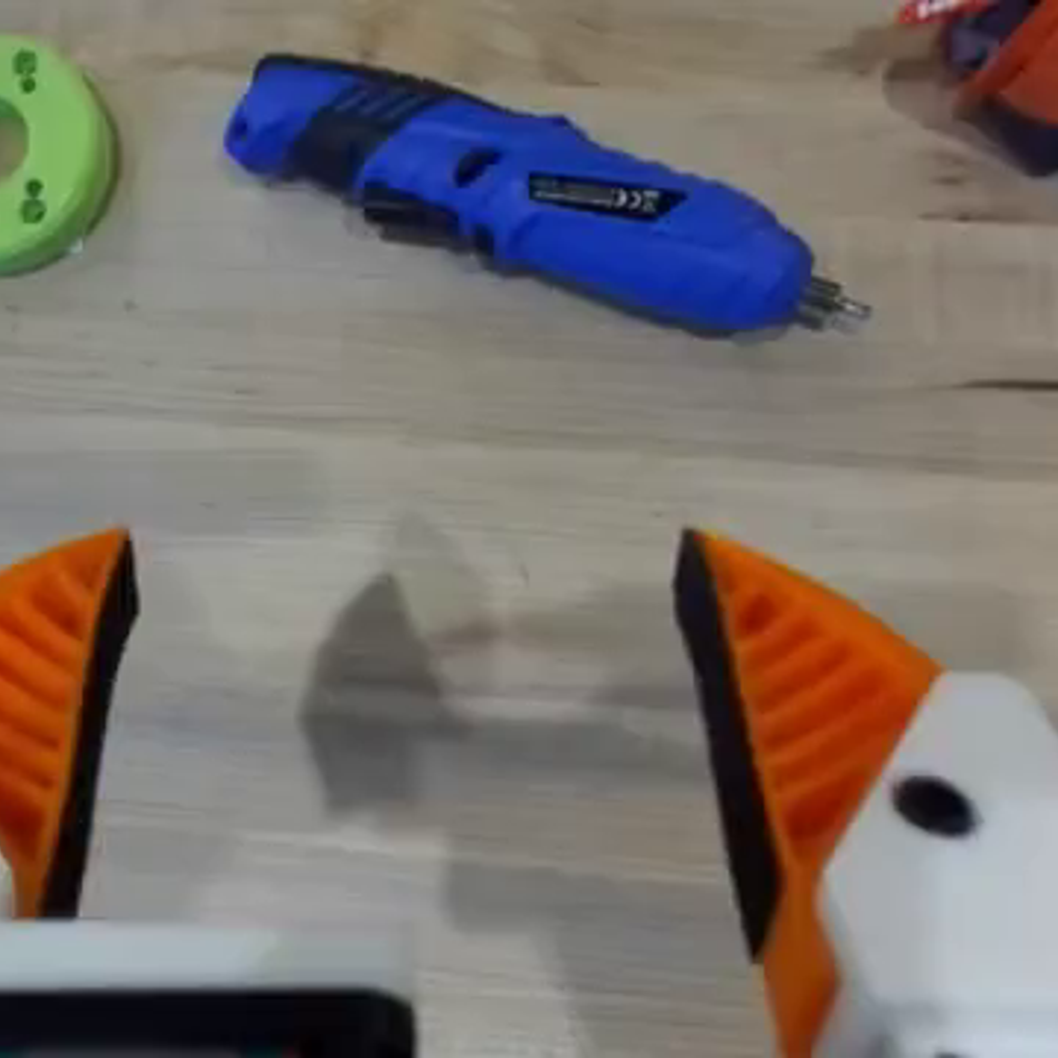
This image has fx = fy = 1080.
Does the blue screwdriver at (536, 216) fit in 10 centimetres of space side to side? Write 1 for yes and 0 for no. 1
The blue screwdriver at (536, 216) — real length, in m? 0.219
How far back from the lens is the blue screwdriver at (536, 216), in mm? 355
